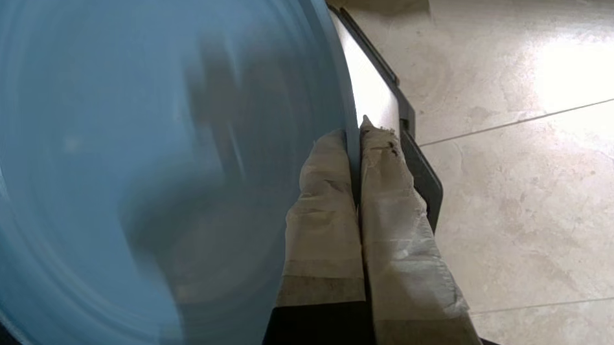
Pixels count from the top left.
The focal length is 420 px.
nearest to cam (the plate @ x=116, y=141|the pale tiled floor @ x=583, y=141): the plate
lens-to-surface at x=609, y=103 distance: 64.6 centimeters
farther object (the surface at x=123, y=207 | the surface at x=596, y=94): the surface at x=596, y=94
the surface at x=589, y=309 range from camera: 72.0 centimeters
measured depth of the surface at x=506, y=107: 69.6 centimeters
